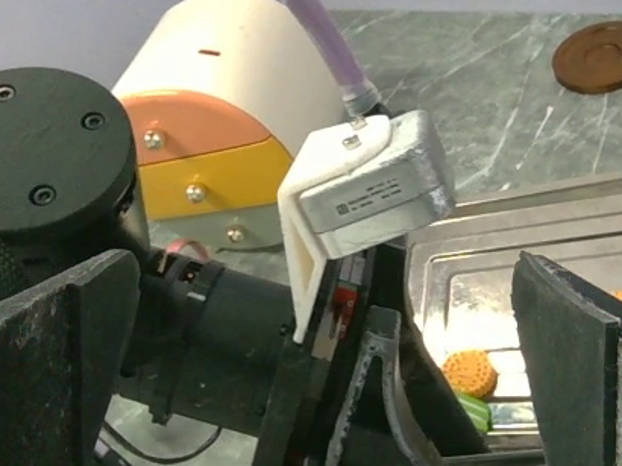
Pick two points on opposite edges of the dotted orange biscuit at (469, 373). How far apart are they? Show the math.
Real span: about 4.3 cm
Edges: (459, 352), (482, 398)
Span in pixels = sqrt((482 - 459)^2 + (398 - 352)^2) = 51 px
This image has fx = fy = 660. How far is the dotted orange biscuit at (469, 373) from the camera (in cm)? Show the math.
Distance from the camera = focal length * real span / span in pixels = 660 * 4.3 / 51 = 55.6 cm
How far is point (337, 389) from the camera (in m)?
0.21
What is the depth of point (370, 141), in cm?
18.8
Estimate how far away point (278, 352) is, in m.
0.23
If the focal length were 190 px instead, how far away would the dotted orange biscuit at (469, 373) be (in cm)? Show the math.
Distance from the camera = focal length * real span / span in pixels = 190 * 4.3 / 51 = 16.0 cm
